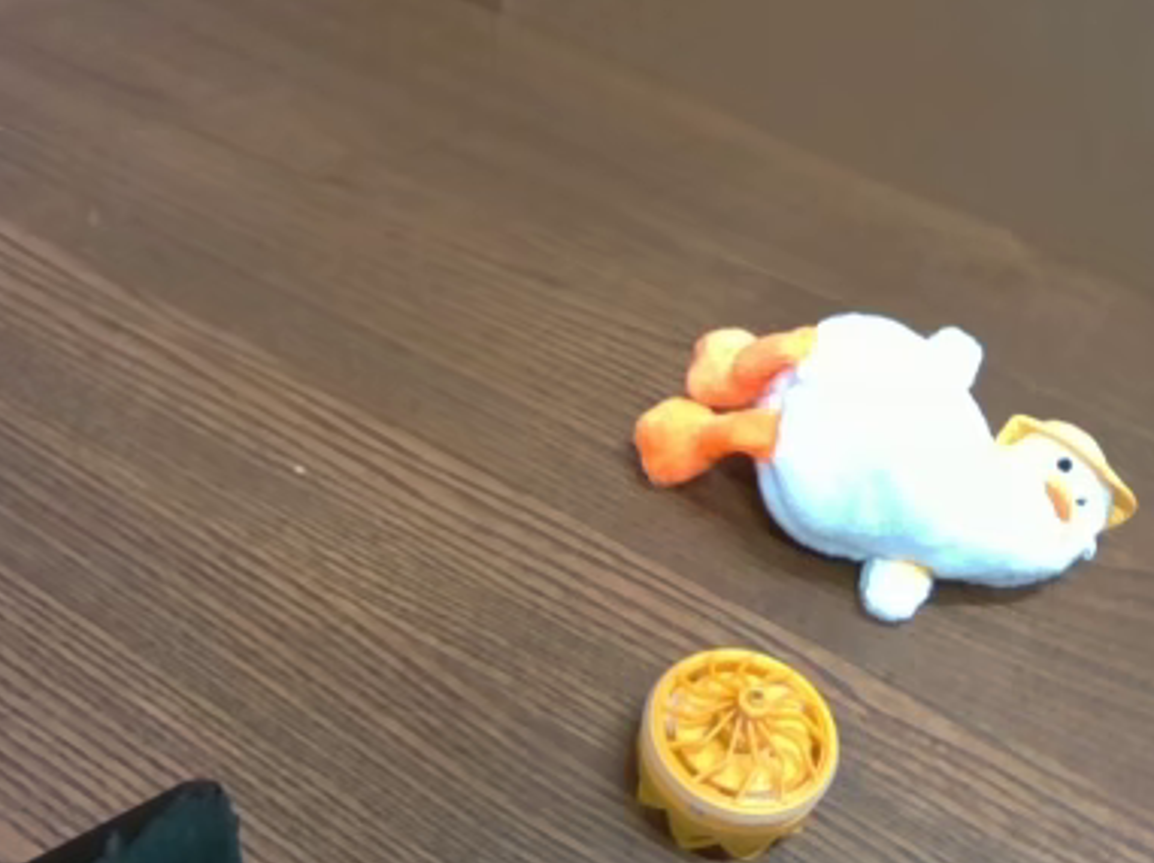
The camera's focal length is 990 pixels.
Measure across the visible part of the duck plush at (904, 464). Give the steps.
Real span ≈ 15.1 cm
Edges: (702, 341), (1069, 566)
Span in the image = √((1069 − 702)² + (566 − 341)²) = 430 px
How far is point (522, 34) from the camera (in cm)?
63.2
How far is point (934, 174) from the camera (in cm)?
58.9
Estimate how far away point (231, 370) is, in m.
0.34
